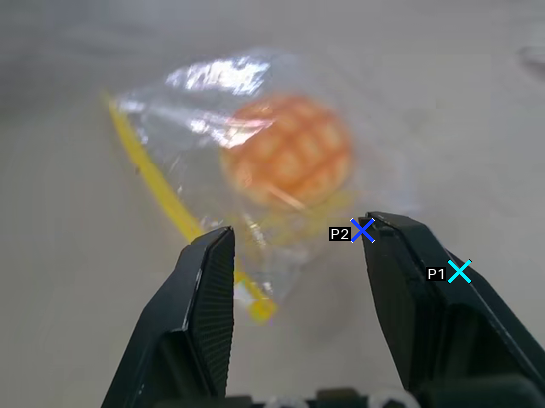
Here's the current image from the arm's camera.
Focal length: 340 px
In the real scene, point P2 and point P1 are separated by 4.1 cm, point to point.
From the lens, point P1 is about 6.4 cm away.
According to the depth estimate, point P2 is 10.4 cm from the camera.
